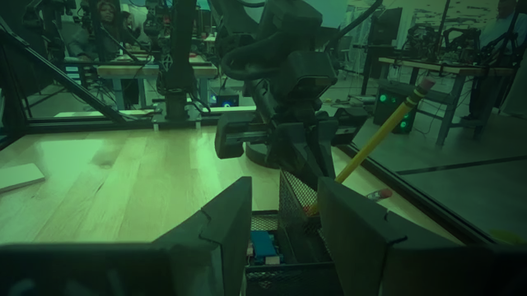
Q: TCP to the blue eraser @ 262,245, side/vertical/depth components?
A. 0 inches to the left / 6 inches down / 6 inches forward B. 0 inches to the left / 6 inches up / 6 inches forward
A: A
